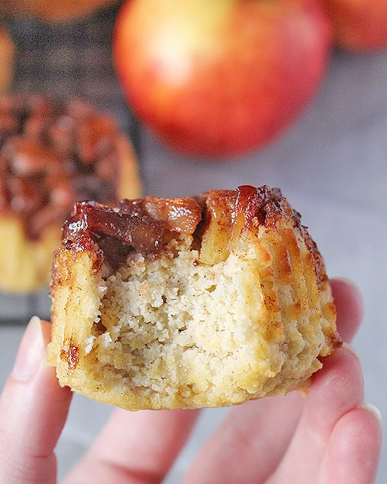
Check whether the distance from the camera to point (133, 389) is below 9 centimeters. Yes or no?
no
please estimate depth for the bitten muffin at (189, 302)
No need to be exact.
approximately 21 centimeters
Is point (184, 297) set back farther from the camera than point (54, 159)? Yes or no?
no
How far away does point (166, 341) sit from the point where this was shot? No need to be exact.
approximately 21 centimeters
